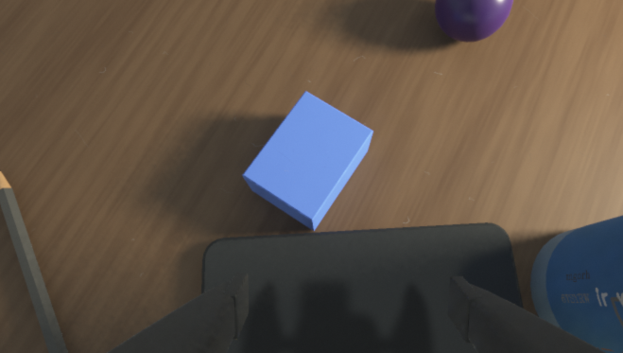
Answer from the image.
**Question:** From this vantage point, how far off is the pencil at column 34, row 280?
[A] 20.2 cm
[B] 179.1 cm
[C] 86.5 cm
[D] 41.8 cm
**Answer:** [A]

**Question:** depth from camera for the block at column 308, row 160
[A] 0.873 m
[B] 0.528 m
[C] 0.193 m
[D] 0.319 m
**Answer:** [C]

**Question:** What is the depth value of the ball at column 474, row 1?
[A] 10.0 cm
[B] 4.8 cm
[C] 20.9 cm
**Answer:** [C]

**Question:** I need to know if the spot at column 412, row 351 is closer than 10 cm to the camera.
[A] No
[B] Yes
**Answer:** [A]

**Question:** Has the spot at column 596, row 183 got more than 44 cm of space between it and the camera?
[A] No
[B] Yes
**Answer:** [A]

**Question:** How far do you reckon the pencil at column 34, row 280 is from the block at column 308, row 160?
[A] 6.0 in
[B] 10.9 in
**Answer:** [A]

